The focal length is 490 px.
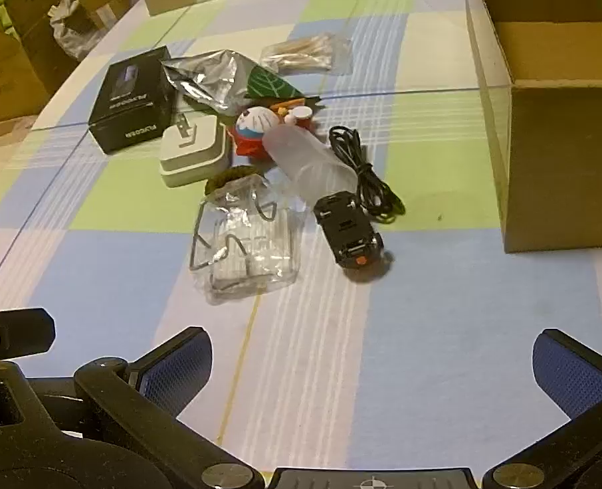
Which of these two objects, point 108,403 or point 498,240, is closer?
point 108,403

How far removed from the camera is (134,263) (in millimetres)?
385

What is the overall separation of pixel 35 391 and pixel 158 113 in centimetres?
43.3

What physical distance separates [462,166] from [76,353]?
0.325 metres

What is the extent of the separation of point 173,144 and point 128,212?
0.239 feet

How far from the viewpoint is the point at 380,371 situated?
0.276m

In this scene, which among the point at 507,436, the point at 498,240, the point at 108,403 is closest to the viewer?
the point at 108,403

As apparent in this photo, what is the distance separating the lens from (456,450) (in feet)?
0.772

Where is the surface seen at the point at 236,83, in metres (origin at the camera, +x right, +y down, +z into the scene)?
(-0.062, -0.148, 0.446)

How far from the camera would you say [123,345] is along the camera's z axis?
33.4 cm

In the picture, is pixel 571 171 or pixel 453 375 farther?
pixel 453 375

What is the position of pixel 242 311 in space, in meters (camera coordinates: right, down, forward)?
(-0.039, 0.044, 0.328)

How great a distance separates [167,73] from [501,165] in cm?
38.1

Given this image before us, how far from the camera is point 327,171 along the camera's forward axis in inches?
14.33

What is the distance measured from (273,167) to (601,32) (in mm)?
384

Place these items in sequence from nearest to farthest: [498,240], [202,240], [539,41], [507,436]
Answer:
[507,436], [498,240], [202,240], [539,41]

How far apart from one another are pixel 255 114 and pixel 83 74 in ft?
1.345

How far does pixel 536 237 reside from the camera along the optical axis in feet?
0.936

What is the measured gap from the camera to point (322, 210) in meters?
0.340

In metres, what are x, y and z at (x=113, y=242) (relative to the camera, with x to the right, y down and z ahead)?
(-0.161, 0.000, 0.406)

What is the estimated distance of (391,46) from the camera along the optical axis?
499 mm

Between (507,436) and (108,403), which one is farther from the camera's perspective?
(507,436)

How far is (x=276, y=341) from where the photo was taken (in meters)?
0.308
